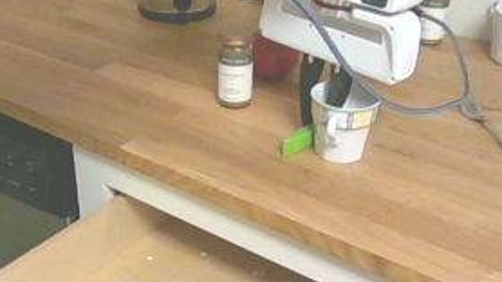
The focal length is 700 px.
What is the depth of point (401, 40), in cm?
72.9
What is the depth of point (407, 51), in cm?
74.1
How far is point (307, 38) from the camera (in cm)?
82.1
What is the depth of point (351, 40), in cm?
77.8
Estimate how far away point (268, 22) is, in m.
0.857
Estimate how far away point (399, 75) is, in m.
0.749
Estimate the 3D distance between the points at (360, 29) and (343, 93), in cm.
8.3
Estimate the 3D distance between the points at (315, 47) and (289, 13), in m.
0.052
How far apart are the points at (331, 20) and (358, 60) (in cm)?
5.6
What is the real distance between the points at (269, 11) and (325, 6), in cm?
9.3
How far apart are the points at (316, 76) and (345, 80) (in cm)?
4.8
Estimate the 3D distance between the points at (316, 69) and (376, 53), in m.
0.095
